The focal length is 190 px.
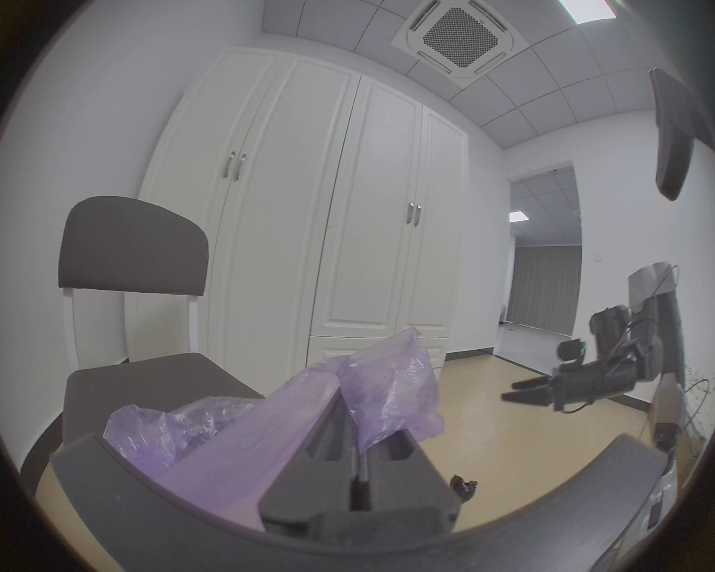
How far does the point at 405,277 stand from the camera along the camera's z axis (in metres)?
0.895

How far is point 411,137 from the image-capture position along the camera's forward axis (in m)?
0.835

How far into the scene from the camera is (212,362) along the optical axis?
0.400m

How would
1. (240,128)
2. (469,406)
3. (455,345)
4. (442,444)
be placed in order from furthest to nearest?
(455,345) → (469,406) → (442,444) → (240,128)

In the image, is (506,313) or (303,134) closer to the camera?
(303,134)

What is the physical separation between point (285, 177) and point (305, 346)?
674mm

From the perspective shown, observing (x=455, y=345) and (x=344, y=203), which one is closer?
(x=344, y=203)

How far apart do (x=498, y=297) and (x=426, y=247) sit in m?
1.890

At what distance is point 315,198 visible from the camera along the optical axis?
70.7 centimetres

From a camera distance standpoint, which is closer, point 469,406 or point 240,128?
point 240,128

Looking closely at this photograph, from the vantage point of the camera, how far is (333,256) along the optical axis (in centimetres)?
75.9

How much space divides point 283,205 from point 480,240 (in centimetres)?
205.4

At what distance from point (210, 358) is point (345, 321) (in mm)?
571

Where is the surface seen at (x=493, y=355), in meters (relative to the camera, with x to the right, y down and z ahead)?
(1.789, 0.903, 2.133)

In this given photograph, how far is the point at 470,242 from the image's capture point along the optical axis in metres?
1.808

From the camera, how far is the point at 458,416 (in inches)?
36.59

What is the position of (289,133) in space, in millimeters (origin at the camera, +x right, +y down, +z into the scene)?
(-275, -623, 633)

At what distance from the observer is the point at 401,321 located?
912 millimetres

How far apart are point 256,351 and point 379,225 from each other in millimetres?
729

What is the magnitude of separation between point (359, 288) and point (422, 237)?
0.409m

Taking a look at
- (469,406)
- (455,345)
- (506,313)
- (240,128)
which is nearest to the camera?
(240,128)

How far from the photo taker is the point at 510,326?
180.42 inches

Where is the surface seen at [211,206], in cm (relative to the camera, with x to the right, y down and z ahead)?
(-53.2, -29.2, 56.7)
